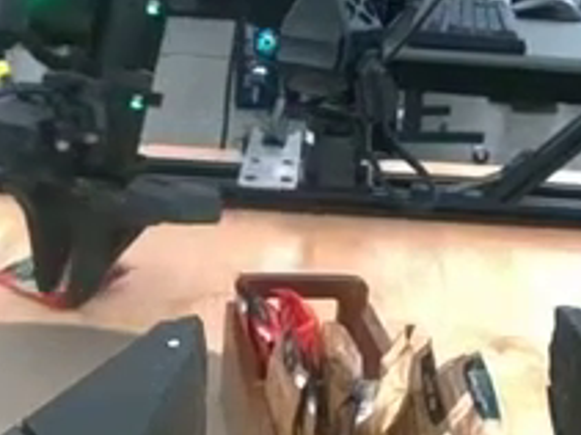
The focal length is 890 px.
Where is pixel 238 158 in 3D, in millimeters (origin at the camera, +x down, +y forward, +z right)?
(-57, 845, -49)

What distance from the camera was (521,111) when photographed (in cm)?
120.0

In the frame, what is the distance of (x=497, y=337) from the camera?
0.563 metres

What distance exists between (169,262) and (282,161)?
207 mm

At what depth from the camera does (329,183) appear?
2.526ft

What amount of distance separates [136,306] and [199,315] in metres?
0.041

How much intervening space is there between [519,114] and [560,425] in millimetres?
1158

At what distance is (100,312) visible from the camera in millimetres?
563

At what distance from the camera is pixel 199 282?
2.023ft

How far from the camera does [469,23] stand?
49.95 inches

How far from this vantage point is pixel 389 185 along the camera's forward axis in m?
0.776

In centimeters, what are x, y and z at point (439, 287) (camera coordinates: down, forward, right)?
(4.8, 62.7, 10.4)

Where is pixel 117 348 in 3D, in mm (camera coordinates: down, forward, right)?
(75, 522, -101)

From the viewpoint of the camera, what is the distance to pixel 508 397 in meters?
0.496

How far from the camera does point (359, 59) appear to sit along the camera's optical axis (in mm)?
729
